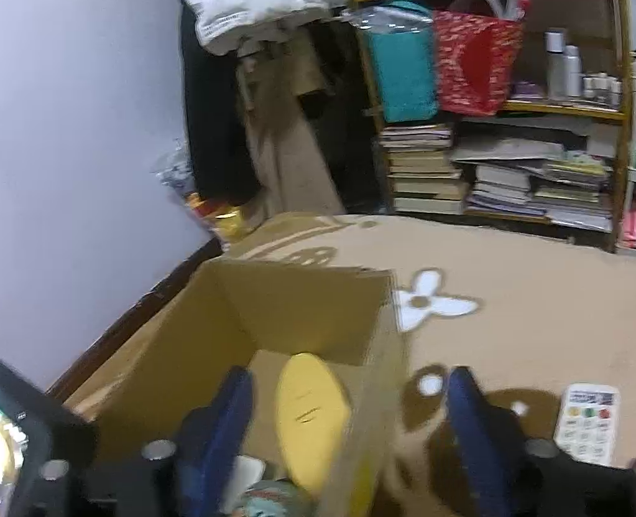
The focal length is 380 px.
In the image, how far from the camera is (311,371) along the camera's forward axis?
0.29m

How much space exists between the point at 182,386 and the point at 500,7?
89.8 centimetres

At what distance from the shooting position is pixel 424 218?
3.705 ft

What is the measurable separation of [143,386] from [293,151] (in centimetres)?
94.8

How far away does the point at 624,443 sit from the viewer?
181mm

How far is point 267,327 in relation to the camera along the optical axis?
12.39 inches

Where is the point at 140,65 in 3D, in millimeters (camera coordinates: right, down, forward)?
(-554, -593, 983)

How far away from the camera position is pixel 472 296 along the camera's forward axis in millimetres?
344

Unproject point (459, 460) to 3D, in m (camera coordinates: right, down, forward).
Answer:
(0.094, 0.137, 0.222)

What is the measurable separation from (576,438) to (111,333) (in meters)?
1.24

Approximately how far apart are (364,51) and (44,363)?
1.28 meters

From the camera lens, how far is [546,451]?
0.07 metres

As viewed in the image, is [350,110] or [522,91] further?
[350,110]

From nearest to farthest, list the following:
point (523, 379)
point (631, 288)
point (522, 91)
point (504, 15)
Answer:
point (523, 379), point (631, 288), point (504, 15), point (522, 91)

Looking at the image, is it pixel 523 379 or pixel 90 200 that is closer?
pixel 523 379

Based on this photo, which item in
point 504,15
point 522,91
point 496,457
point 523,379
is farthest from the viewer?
point 522,91

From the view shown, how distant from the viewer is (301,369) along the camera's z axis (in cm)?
30.0

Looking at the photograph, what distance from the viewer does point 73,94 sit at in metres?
0.85

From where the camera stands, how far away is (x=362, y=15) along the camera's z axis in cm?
82.0

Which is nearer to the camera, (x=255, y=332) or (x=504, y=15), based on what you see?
(x=255, y=332)

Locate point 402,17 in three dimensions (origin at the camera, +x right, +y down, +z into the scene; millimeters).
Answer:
(192, -592, 787)

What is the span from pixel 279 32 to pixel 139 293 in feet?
2.96

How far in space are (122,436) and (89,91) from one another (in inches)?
41.54
